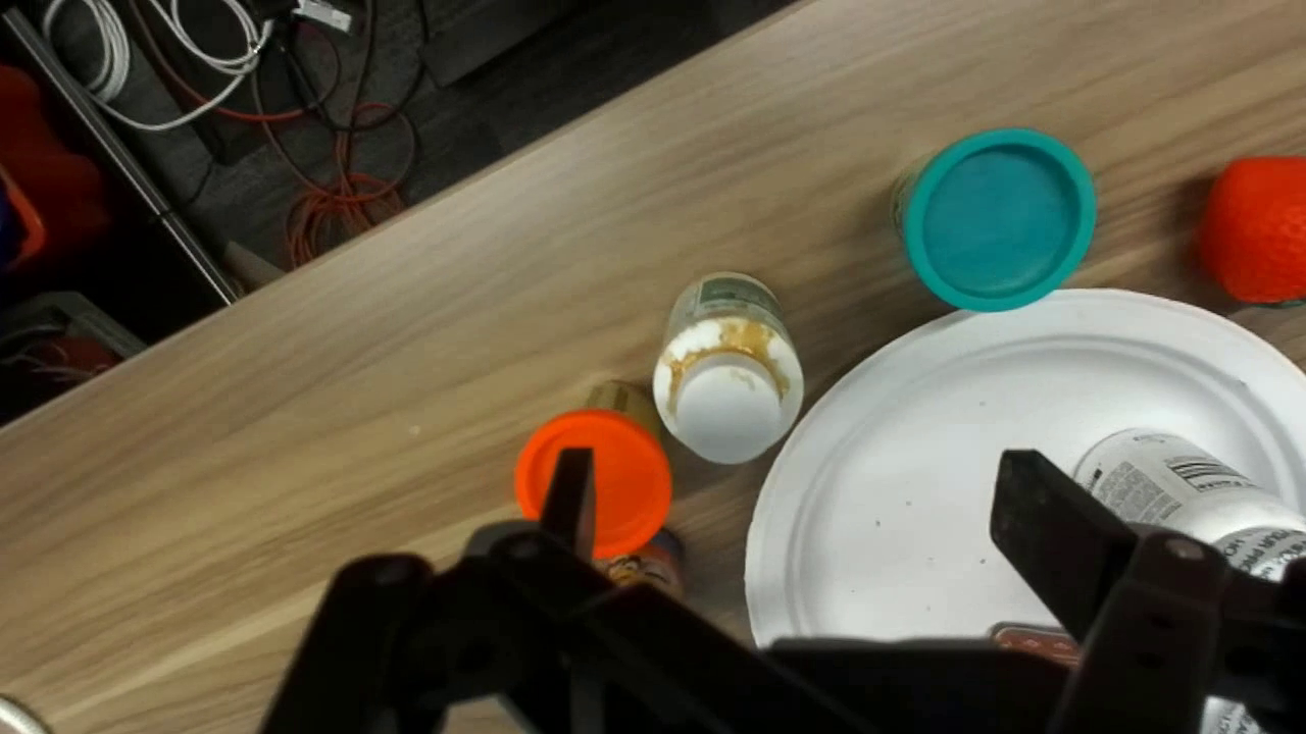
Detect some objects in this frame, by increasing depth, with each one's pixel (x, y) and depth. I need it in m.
- white glue bottle: [729, 382], 0.185 m
- teal lidded container: [998, 219], 0.214 m
- red plastic object: [1252, 232], 0.223 m
- orange lidded container: [633, 480], 0.241 m
- white glue bottle: [1167, 481], 0.246 m
- white paper plate: [870, 521], 0.297 m
- red plastic object: [57, 194], 1.134 m
- white cable: [110, 79], 1.314 m
- orange cable: [354, 201], 1.361 m

